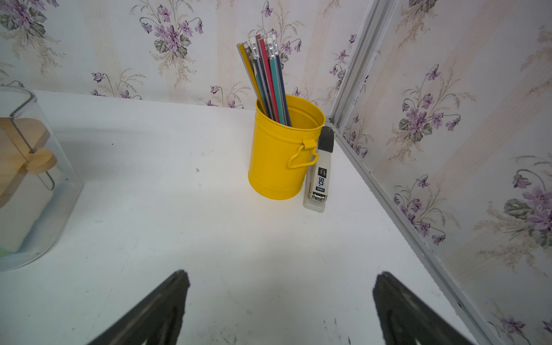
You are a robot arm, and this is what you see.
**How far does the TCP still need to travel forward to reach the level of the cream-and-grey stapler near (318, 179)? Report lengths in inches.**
roughly 7.7 inches

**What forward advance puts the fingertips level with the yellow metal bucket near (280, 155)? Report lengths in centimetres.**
roughly 16.8 centimetres

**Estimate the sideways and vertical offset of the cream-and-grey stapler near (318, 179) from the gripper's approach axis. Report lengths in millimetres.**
right 60 millimetres; down 53 millimetres

